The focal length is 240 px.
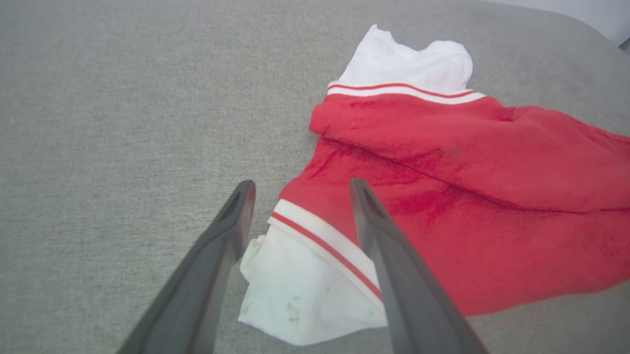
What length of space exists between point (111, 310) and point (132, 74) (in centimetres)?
18.8

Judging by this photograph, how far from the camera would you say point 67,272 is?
138mm

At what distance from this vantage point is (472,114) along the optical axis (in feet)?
0.66

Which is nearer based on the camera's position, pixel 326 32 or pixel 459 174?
pixel 459 174

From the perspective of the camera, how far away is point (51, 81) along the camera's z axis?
19.7cm

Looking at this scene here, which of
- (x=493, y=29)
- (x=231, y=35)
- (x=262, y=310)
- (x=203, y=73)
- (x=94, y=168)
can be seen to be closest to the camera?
(x=262, y=310)

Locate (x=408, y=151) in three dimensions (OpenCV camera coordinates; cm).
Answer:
(6.6, -1.2, 16.6)

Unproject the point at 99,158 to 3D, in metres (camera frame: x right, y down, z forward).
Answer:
(-0.156, -0.008, 0.170)

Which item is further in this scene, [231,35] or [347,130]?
[231,35]

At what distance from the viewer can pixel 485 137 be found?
0.568 ft

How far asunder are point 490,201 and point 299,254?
148 mm

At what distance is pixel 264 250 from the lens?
0.15 m

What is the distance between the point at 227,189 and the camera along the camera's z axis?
0.561ft

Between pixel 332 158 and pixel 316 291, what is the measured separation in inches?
3.58

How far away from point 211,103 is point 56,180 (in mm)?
121

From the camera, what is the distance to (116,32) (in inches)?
9.22

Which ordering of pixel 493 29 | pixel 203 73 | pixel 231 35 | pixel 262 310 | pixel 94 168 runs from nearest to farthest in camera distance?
1. pixel 262 310
2. pixel 94 168
3. pixel 203 73
4. pixel 231 35
5. pixel 493 29

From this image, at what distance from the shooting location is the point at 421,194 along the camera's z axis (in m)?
0.17

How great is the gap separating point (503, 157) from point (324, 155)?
5.28 inches

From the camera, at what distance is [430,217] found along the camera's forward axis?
17.0cm

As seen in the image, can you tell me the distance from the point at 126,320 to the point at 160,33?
0.833 feet

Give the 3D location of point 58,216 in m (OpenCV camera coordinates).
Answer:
(-0.168, 0.031, 0.150)

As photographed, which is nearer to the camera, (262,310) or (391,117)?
(262,310)
